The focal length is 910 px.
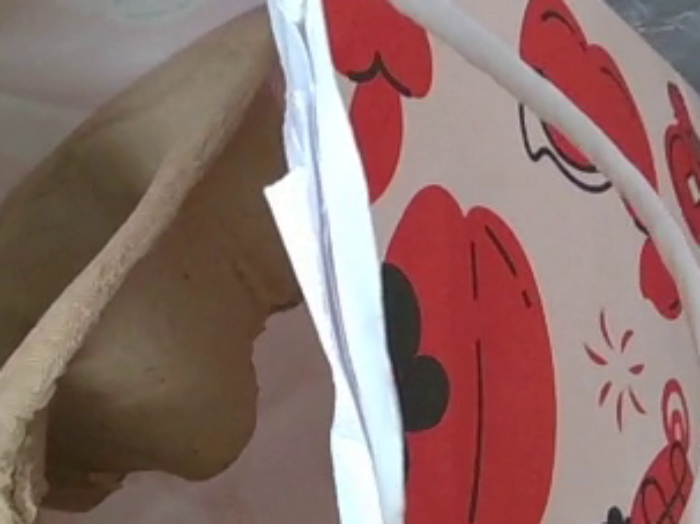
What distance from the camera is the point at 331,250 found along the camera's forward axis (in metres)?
0.085

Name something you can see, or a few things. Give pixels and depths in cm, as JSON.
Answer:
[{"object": "bag", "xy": [544, 342], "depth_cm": 14.1}]

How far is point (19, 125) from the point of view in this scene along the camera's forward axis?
0.209m

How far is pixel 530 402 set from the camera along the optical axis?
0.134 metres

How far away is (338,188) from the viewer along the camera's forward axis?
0.277ft

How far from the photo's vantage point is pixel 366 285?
0.276ft

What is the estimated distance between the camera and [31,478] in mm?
119

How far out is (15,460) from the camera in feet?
0.389

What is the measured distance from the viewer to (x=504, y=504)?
0.400 feet
